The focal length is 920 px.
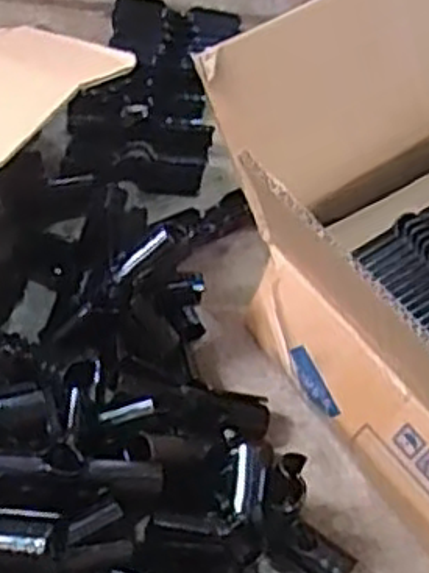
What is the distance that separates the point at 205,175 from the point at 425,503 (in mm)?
378

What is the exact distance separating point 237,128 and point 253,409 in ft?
0.705

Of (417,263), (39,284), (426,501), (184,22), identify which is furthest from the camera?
(184,22)

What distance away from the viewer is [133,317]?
70.3 centimetres

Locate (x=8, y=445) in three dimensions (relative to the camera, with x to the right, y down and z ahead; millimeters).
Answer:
(-133, 103, 586)

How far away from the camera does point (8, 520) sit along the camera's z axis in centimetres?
50.3

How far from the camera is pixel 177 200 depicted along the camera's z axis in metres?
0.855

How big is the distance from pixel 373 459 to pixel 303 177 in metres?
0.216

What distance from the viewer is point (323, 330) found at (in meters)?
0.665

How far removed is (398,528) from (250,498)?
0.447 ft

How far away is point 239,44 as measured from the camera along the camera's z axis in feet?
2.153

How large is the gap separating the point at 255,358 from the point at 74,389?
18.5cm

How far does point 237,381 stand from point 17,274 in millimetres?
207

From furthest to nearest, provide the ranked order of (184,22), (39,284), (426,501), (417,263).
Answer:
(184,22), (39,284), (417,263), (426,501)

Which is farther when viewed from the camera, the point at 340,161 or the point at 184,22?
the point at 184,22

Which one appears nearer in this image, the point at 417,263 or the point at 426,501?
the point at 426,501

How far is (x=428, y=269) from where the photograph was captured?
700 mm

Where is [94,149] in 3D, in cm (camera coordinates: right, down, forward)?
(-11.1, -12.7, 85.1)

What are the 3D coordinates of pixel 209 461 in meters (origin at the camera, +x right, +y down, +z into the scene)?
(-0.003, 0.122, 0.643)

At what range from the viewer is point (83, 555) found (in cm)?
57.2

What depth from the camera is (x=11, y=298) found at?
77.0cm

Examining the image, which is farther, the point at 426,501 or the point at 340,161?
the point at 340,161

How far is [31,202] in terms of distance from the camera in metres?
0.804
